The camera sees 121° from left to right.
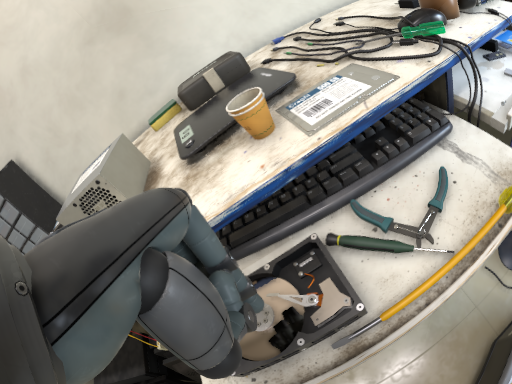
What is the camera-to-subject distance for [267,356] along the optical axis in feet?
0.651

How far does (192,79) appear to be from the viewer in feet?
1.746

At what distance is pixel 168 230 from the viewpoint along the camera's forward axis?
10.1cm

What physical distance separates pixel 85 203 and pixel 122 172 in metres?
0.081

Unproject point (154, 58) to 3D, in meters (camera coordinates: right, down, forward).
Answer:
(-0.298, -0.392, 0.594)

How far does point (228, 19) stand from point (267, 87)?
0.437 meters

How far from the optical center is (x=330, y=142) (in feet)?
0.764

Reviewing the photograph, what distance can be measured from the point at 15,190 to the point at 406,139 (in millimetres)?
1020

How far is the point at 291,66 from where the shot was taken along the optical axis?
0.417m

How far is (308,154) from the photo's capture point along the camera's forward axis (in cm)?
23.3

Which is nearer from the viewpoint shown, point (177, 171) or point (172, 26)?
point (177, 171)

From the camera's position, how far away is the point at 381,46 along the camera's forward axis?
297 millimetres

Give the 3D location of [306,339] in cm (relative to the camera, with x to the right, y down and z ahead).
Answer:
(4.5, 13.2, 18.6)

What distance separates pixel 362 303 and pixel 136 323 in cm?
150.0

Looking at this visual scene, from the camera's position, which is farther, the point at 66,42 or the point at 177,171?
the point at 66,42

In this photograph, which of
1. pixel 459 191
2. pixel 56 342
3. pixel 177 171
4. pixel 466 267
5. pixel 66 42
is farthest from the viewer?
pixel 66 42

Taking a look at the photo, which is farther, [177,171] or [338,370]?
[177,171]

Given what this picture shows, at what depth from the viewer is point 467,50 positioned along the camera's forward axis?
0.211m

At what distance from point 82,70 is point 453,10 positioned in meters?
0.933

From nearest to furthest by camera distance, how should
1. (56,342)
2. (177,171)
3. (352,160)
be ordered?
(56,342)
(352,160)
(177,171)

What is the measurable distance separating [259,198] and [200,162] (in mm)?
133

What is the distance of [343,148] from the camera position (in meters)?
0.318

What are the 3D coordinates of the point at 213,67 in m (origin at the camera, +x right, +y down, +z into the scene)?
(-0.097, -0.283, 0.496)
